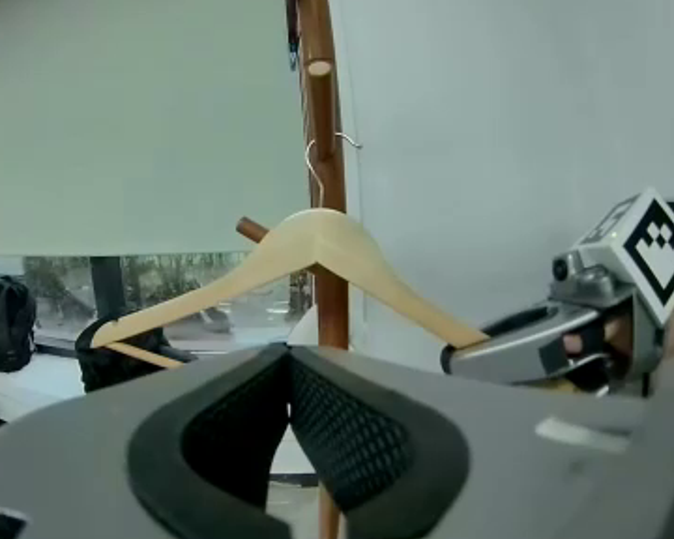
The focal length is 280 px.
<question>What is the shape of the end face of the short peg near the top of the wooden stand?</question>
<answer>The end face of the peg is round.</answer>
<question>How far are the point located at (x=321, y=103) and the spot at (x=111, y=247) from each other? Give it in centimeters. Return JSON.</question>
<answer>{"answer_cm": 114.4}</answer>
<question>How far is the spot at (x=79, y=257) from where the picture was taken? Give it in centimeters. Return JSON.</question>
<answer>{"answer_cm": 94.4}</answer>
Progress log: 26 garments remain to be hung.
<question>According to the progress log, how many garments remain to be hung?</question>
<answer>The progress log states that 26 garments remain to be hung.</answer>
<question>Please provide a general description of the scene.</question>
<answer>A light wooden clothes hanger is suspended beside a brown wooden stand in an indoor space with a pale wall. A partly lowered blind covers a window, with greenery visible beneath it. Dark gripper jaws occupy the foreground, and another grey device bearing a black and white marker appears at the right.</answer>
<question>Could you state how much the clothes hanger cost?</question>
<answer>The price of the clothes hanger cannot be determined from the photo.</answer>
